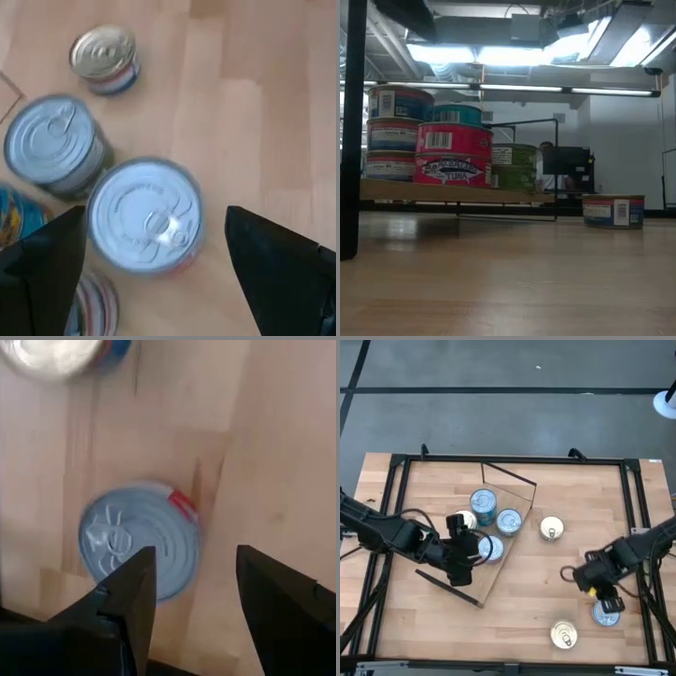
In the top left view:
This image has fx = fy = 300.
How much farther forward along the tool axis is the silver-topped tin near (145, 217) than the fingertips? approx. 0.078 m
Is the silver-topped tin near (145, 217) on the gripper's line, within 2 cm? no
